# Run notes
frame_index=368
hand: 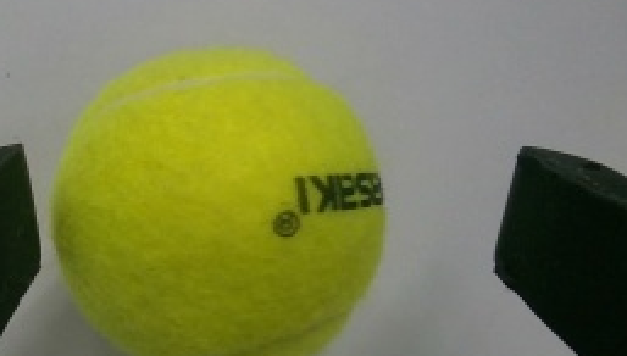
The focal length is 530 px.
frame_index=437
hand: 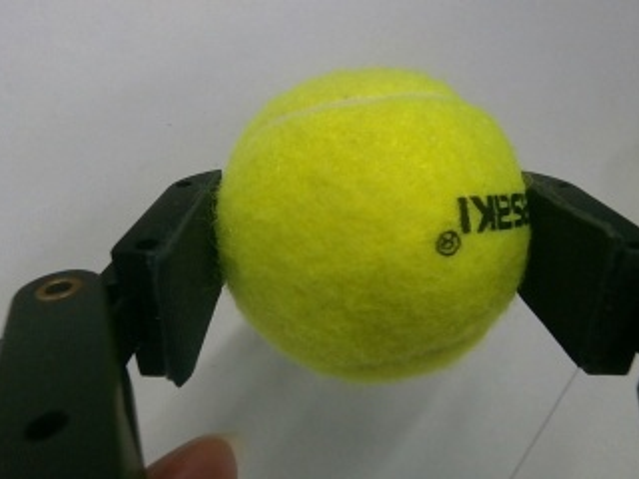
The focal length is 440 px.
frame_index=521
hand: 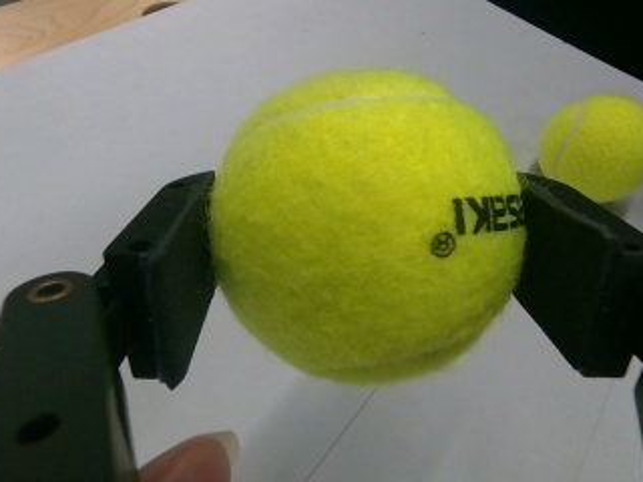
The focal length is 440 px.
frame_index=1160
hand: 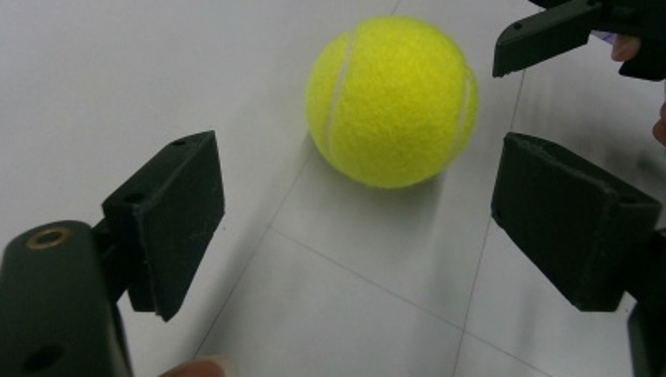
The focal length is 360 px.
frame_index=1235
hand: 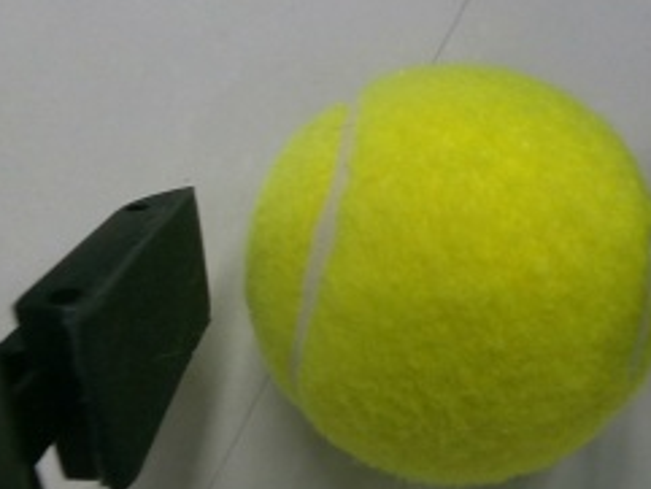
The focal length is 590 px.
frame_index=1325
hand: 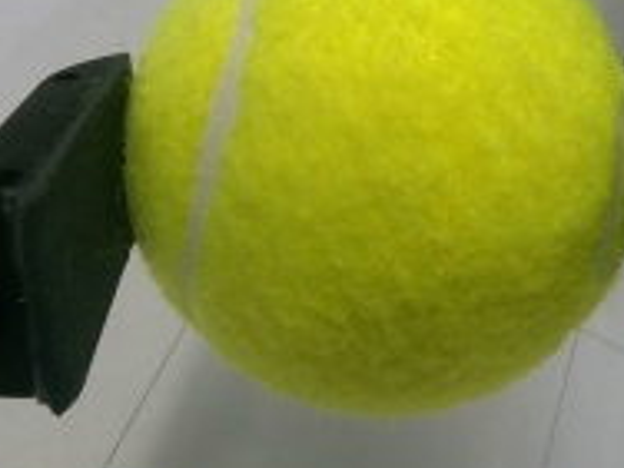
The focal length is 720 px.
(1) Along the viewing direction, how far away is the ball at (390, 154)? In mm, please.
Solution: Along the camera's viewing axis, the ball at (390, 154) is 69 mm out.
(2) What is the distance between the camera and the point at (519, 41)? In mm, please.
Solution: The point at (519, 41) has a depth from the camera of 72 mm.
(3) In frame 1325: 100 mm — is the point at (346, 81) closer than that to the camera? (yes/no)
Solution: yes
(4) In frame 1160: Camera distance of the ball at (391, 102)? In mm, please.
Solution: The ball at (391, 102) has a depth from the camera of 118 mm.
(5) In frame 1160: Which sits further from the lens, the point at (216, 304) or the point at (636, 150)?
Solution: Of the point at (636, 150) and the point at (216, 304), the one farther from the camera is the point at (636, 150).
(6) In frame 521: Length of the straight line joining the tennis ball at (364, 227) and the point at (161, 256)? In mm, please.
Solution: A string stretched from the tennis ball at (364, 227) to the point at (161, 256) would measure 36 mm.
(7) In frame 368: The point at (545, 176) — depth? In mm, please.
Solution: The z-distance from the camera to the point at (545, 176) is 89 mm.
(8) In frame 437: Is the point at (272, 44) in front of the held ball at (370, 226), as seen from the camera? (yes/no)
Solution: no
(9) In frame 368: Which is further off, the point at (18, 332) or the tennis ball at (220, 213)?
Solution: Comparing the point at (18, 332) with the tennis ball at (220, 213), the object at greater depth is the point at (18, 332).
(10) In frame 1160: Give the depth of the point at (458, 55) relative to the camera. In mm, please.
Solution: The camera's distance to the point at (458, 55) comes out to 127 mm.
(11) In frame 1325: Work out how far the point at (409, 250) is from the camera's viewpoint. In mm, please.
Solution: The distance from the camera to the point at (409, 250) is 71 mm.
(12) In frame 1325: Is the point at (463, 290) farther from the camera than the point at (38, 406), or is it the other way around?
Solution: Looking at the point at (463, 290) and the point at (38, 406), the one further back is the point at (38, 406).
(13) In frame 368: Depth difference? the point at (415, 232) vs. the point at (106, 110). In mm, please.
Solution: The front-to-back separation from the point at (106, 110) back to the point at (415, 232) is 72 mm.
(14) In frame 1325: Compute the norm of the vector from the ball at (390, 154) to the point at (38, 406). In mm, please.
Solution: Measured in 3D, the distance from the ball at (390, 154) to the point at (38, 406) is 119 mm.
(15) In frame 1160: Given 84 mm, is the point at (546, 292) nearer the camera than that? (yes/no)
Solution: no
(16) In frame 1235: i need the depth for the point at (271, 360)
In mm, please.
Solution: The camera's distance to the point at (271, 360) comes out to 83 mm.
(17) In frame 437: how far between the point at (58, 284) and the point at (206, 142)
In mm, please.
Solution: A straight line from the point at (58, 284) to the point at (206, 142) would be 116 mm long.
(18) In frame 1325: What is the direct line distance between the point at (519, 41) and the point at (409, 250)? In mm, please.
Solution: A string stretched from the point at (519, 41) to the point at (409, 250) would measure 24 mm.
